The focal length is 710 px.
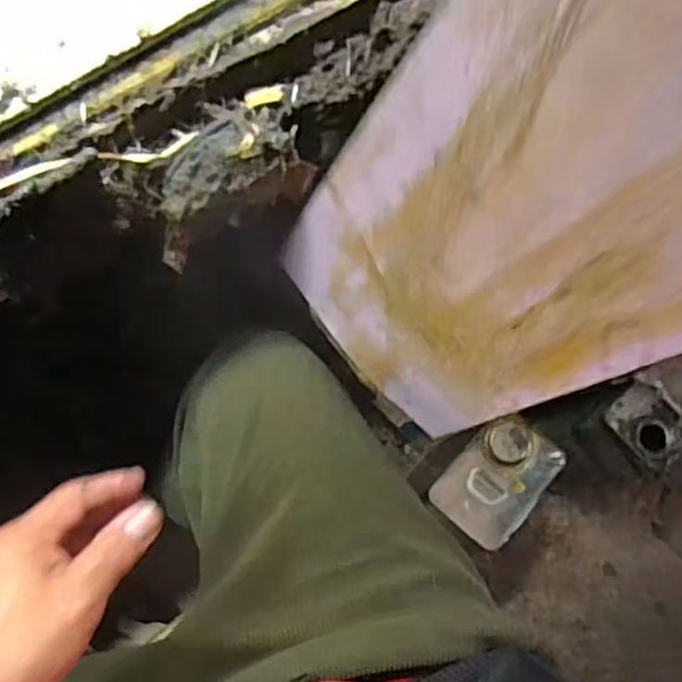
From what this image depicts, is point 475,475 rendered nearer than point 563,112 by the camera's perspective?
No

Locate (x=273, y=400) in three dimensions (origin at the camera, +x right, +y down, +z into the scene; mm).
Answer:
(-53, 49, 529)

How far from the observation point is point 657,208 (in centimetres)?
31.2

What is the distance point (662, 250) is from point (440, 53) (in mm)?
122

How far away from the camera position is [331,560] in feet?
1.528

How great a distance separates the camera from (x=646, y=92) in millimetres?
291

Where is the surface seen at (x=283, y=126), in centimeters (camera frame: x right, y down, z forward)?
(-3.9, -11.9, 45.2)

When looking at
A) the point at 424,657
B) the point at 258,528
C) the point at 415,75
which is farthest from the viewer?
the point at 258,528

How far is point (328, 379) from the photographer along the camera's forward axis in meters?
0.560

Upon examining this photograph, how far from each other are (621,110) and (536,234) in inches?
2.76

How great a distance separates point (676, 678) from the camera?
1.025m

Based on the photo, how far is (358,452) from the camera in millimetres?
519

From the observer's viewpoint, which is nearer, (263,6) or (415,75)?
(415,75)

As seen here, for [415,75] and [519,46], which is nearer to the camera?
[519,46]

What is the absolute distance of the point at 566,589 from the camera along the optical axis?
103.9 cm

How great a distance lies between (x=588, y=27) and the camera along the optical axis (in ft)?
0.960

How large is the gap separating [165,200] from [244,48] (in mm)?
89

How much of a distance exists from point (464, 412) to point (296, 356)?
136 mm

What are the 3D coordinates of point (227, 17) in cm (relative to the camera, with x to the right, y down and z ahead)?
(-6.6, -16.6, 42.2)

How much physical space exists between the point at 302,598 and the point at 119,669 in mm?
130

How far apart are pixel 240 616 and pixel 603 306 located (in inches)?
11.21

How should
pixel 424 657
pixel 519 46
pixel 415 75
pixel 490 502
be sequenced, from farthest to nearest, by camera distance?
pixel 490 502
pixel 424 657
pixel 415 75
pixel 519 46

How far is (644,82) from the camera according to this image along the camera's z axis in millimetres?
290
